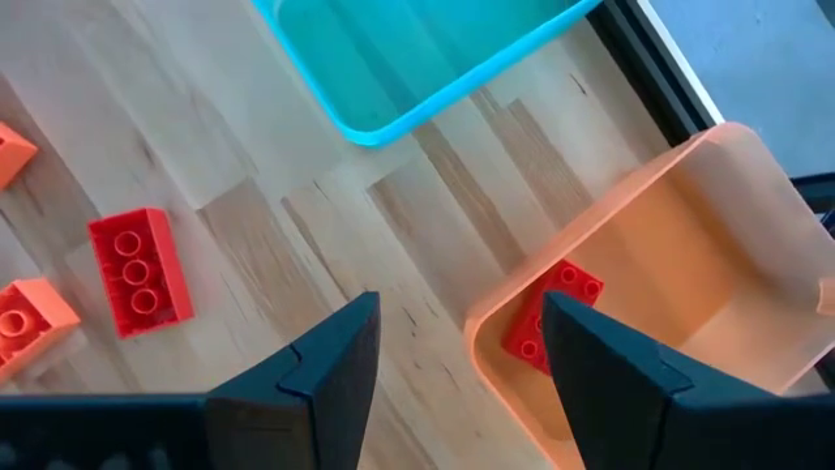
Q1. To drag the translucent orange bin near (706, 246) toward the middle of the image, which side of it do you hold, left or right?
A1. Left

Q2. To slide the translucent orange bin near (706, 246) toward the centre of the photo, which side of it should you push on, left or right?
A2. Right

